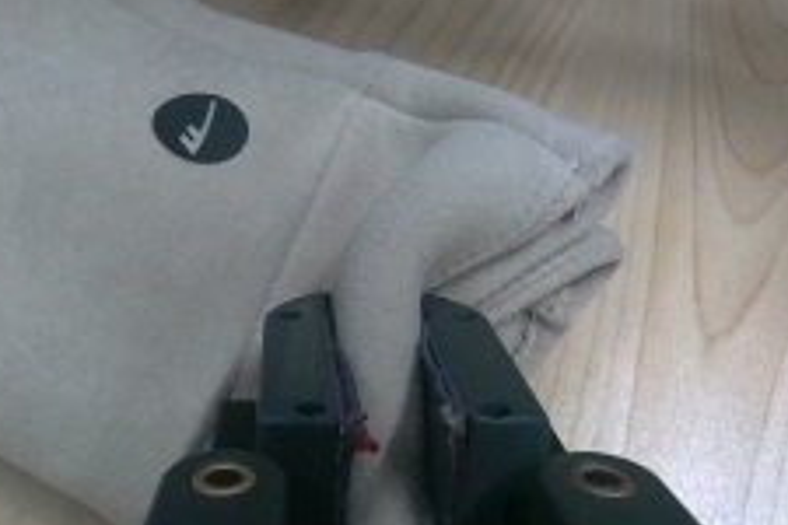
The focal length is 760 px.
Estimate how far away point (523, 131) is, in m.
0.134
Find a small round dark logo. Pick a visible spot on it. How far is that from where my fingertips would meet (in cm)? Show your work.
Where the fingertips would meet: at (362, 386), depth ≈ 11.4 cm
Small round dark logo: at (201, 131), depth ≈ 14.1 cm
Ahead = object depth - fingertip depth = 14.1 - 11.4 = 2.7 cm
Right of the fingertips ≈ -2.8 cm
Down from the fingertips ≈ -4.6 cm
Straight-line distance = √(ahead² + right² + down²) = √(2.7² + (-2.8)² + (-4.6)²) = 6.0 cm
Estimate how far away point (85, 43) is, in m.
0.152
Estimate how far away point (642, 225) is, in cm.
15.2
